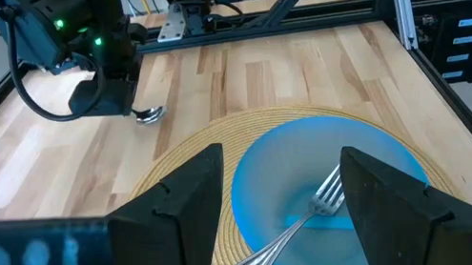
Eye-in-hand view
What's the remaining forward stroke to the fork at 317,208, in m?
about 0.171 metres
